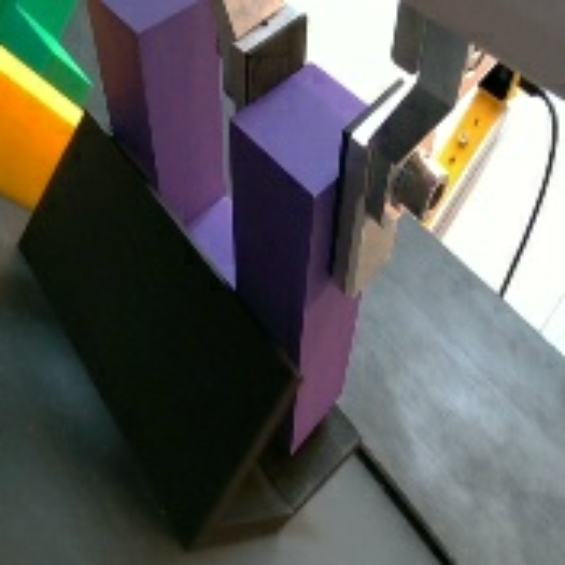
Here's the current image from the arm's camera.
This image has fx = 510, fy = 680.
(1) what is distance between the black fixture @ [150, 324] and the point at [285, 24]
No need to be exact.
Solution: 8 cm.
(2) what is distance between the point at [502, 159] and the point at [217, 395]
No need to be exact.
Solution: 53 cm.
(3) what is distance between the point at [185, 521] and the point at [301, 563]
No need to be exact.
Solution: 6 cm.
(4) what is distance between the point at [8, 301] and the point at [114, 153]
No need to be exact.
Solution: 5 cm.
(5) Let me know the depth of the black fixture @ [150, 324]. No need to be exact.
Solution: 16 cm.
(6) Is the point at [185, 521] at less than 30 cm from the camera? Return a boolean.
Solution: True
